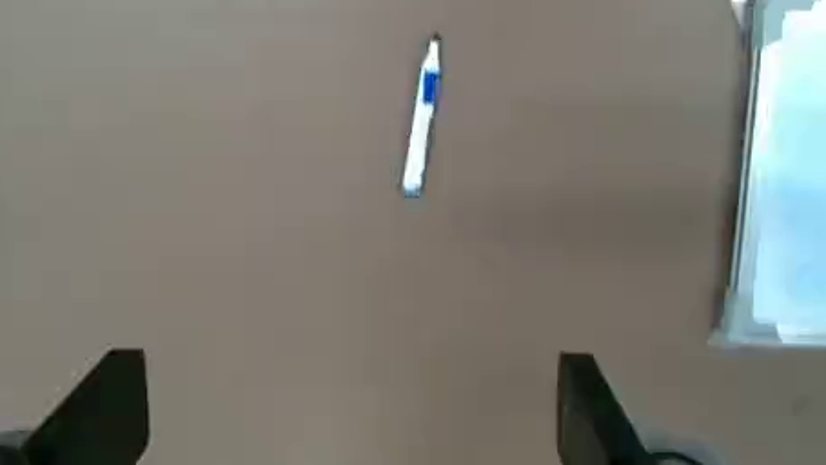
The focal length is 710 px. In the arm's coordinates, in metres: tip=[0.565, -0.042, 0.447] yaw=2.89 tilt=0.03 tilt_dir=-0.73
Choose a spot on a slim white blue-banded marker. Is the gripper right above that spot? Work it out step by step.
Slim white blue-banded marker: pixel (432, 69)
Going straight down, the gripper lands at: (405, 135)
Gap right in the picture ≈ 0.023 m
Gap up in the picture ≈ 0.054 m
Picture right, in the arm's axes = (cos(yaw), sin(yaw)) = (cos(2.89), sin(2.89)) = (-0.969, 0.249)
Picture up, in the arm's axes = (-sin(yaw), cos(yaw)) = (-0.249, -0.969)
Move = gap right × picture right + gap up × picture up = 0.023 × (-0.969, 0.249) + 0.054 × (-0.249, -0.969) = (-0.036, -0.047) m
Goal = tip + move = (0.565, -0.042) + (-0.036, -0.047) = (0.529, -0.089) m
Distance to move = √((-0.036)² + (-0.047)²) = 0.059 m
Lined up (within 0.02 m)? 0.059 ≥ 0.02, so no
